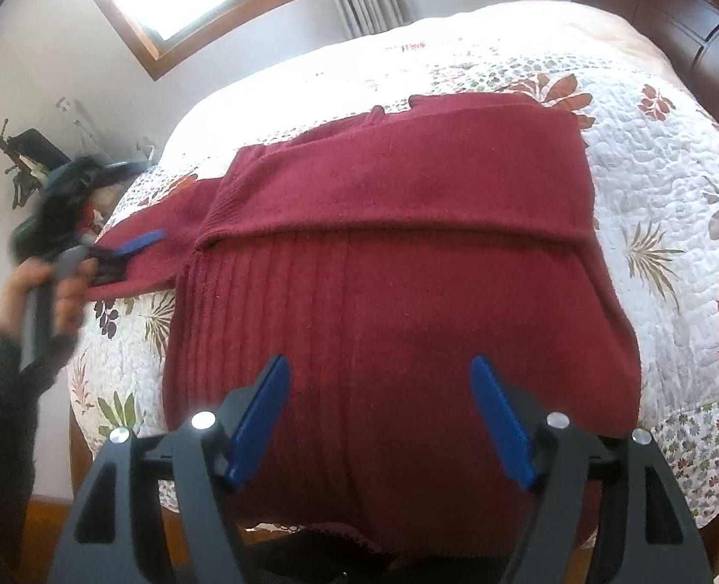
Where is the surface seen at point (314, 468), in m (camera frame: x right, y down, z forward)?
(-0.040, 0.146, 0.232)

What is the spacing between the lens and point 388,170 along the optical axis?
276 millimetres

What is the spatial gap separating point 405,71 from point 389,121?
0.59 meters

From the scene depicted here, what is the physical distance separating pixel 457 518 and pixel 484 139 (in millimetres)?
348

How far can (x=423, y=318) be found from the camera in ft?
0.74

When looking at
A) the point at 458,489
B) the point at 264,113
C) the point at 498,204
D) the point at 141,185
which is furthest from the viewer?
the point at 264,113

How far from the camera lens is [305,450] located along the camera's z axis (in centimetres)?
23.3

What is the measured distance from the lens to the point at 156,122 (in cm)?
184.9

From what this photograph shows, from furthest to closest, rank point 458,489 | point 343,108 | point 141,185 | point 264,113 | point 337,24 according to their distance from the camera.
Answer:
point 337,24, point 264,113, point 343,108, point 141,185, point 458,489

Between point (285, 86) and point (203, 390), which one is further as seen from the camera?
point (285, 86)

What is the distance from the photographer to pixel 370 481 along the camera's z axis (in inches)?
8.53

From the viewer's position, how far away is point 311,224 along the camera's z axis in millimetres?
272

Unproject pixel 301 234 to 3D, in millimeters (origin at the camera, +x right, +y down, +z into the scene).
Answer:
(-52, -52, 278)

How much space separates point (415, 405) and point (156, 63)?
2.54 meters

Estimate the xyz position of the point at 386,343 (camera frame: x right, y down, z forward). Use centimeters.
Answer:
(1.9, 3.7, 22.8)

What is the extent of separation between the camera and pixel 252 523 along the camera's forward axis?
339 millimetres

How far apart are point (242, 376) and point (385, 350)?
13.2cm

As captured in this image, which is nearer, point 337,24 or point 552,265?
point 552,265

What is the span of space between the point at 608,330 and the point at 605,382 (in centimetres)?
4.5

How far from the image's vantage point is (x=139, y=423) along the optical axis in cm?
34.3

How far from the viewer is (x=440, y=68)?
0.69 meters

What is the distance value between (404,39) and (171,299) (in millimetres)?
1092

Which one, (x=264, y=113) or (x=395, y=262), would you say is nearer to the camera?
(x=395, y=262)
